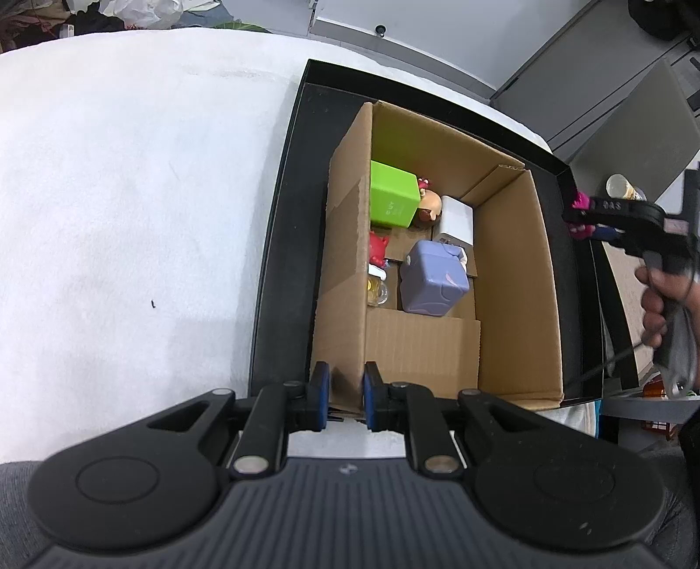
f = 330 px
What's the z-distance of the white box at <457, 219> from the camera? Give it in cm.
Looks like 28.5 cm.
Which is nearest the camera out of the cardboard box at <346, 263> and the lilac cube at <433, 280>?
Looks like the cardboard box.
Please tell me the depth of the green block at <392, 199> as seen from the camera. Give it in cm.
The camera is 23.5 cm from the green block at <392, 199>.
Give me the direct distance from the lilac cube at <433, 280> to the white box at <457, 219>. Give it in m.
About 0.093 m, straight-line.
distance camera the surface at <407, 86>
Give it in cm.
The camera is 32.6 cm from the surface at <407, 86>.
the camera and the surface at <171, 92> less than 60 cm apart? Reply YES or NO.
YES.
